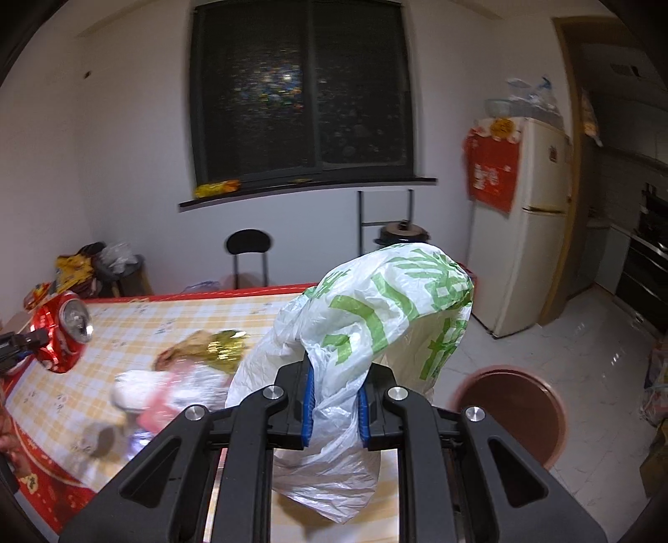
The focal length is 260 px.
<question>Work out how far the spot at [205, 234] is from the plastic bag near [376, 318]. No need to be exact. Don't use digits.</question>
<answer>one hundred fifty-one centimetres</answer>
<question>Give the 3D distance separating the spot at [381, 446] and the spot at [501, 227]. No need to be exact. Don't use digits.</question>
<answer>one hundred sixty centimetres</answer>
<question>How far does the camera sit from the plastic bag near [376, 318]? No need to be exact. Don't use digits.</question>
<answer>ten centimetres</answer>
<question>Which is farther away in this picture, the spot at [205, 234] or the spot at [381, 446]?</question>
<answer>the spot at [205, 234]</answer>
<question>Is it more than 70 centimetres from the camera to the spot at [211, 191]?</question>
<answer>yep</answer>
